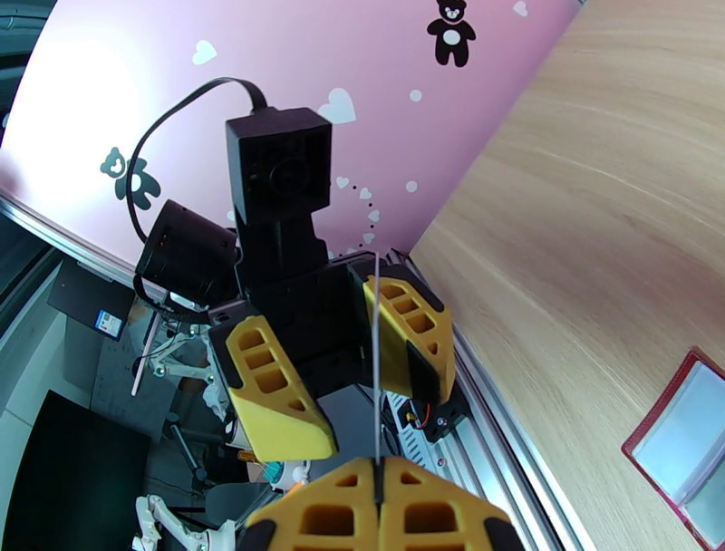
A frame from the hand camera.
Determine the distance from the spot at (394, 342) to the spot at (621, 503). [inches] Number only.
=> 10
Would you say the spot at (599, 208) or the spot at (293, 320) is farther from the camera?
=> spot at (599, 208)
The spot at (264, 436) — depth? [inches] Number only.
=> 5
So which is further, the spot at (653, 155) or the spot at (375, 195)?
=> spot at (375, 195)
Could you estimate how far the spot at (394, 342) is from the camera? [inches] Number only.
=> 6
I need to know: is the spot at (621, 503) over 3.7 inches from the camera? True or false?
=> True
